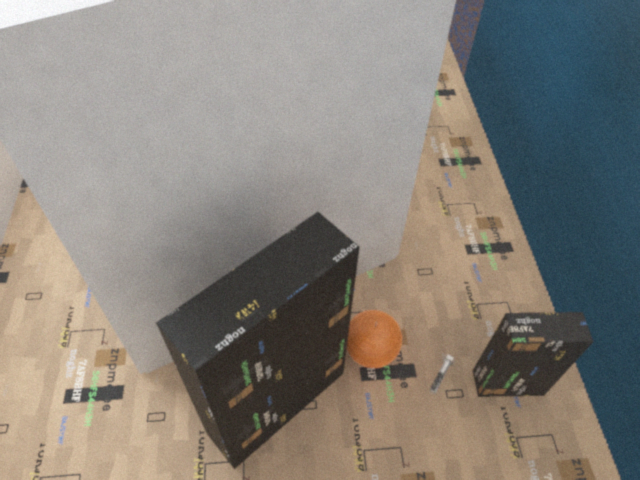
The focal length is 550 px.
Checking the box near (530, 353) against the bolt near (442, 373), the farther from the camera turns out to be the bolt.
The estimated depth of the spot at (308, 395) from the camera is twenty-eight inches.
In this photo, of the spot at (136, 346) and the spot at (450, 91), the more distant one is the spot at (450, 91).
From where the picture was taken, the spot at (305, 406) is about twenty-nine inches away.
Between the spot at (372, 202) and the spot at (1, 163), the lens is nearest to the spot at (372, 202).
